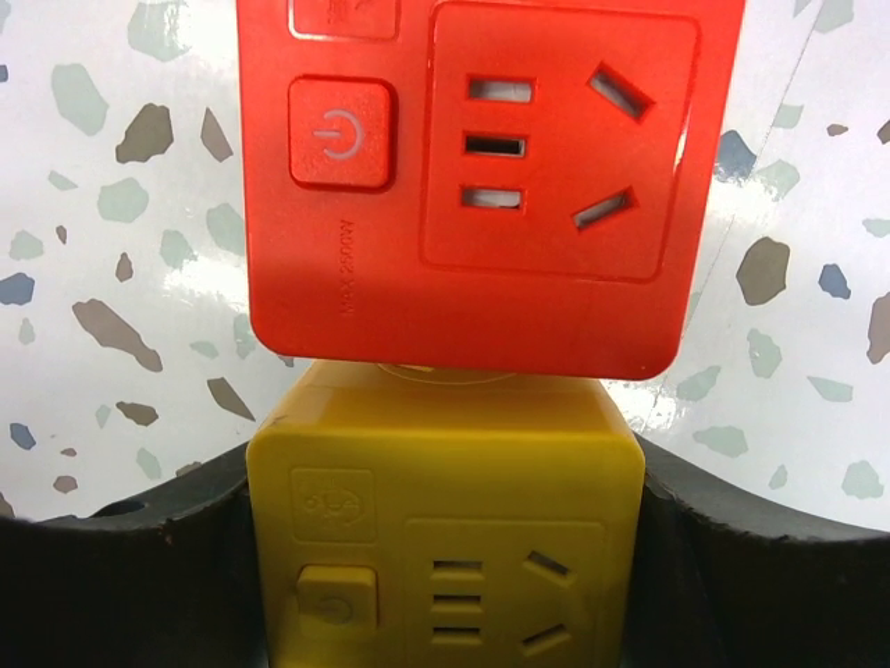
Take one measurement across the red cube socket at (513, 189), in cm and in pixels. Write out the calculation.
True span ≈ 5.8 cm
Endpoints: (245, 189), (707, 189)
Span in the image = 707 - 245 = 462 px
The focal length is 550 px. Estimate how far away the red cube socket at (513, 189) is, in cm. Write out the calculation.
Depth = focal length × true span / span in the image = 550 × 5.8 / 462 = 6.9 cm
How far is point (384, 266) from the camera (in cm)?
7.1
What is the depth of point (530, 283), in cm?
7.1
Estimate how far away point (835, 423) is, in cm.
16.6
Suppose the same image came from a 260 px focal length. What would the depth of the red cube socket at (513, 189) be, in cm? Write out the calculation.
Depth = focal length × true span / span in the image = 260 × 5.8 / 462 = 3.3 cm
